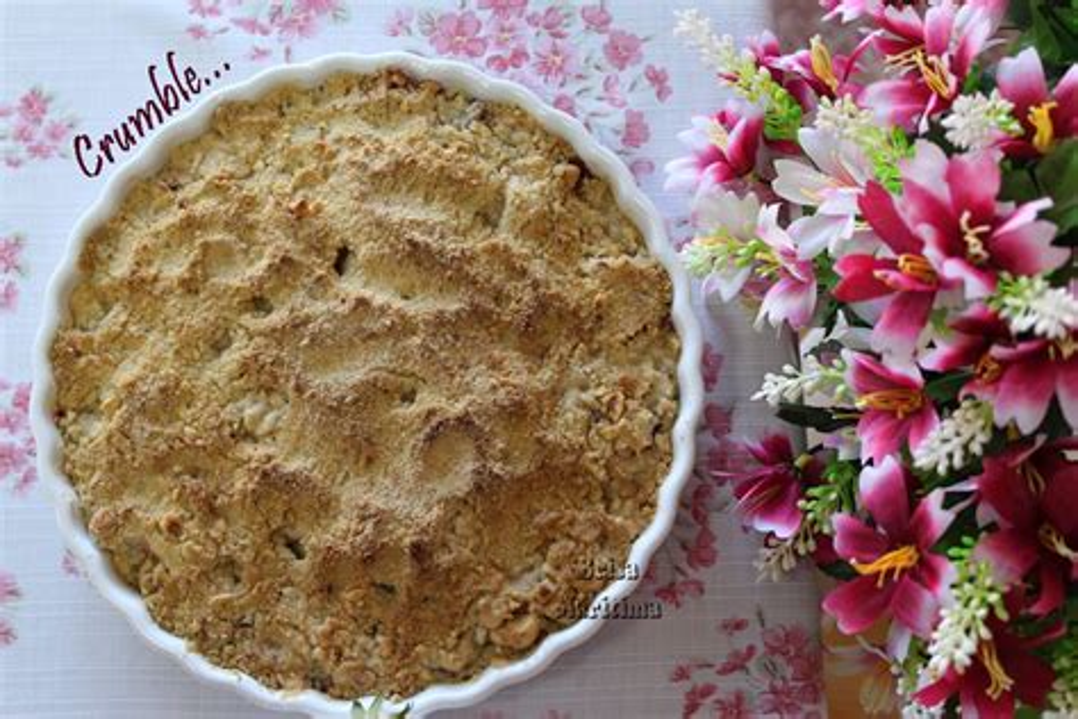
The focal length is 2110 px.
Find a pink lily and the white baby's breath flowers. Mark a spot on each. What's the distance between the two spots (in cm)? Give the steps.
Pink lily: at (890, 556), depth ≈ 79.1 cm
White baby's breath flowers: at (965, 620), depth ≈ 73.9 cm
Gap in the image plane ≈ 2.5 cm
Depth gap = 79.1 - 73.9 = 5.2 cm
Distance = sqrt(gap in the image plane^2 + depth gap^2) = sqrt(2.5^2 + 5.2^2) = 5.8 cm
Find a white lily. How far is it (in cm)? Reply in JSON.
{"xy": [824, 187], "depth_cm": 81.9}
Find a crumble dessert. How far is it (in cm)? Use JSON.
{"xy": [367, 385], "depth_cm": 92.1}
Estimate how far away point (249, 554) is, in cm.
91.7
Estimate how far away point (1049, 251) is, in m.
0.725
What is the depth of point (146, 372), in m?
0.935
